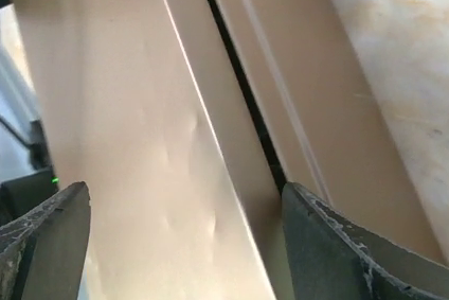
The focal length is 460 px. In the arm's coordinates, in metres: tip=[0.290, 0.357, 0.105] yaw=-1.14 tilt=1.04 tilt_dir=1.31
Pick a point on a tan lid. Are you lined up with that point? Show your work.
Tan lid: at (174, 189)
Spot straight below the gripper: (204, 185)
Offset right in the picture ≈ -0.021 m
Offset up in the picture ≈ -0.009 m
Picture right, in the arm's axes = (cos(yaw), sin(yaw)) = (cos(-1.14), sin(-1.14)) = (0.418, -0.909)
Picture up, in the arm's axes = (-sin(yaw), cos(yaw)) = (0.909, 0.418)
Move = offset right × picture right + offset up × picture up = -0.021 × (0.418, -0.909) + (-0.009) × (0.909, 0.418) = (-0.017, 0.015) m
Target = tip + move = (0.290, 0.357) + (-0.017, 0.015) = (0.273, 0.372) m
Length of the move = √((-0.017)² + 0.015²) = 0.023 m
Lined up (within 0.02 m)? 0.023 ≥ 0.02, so no
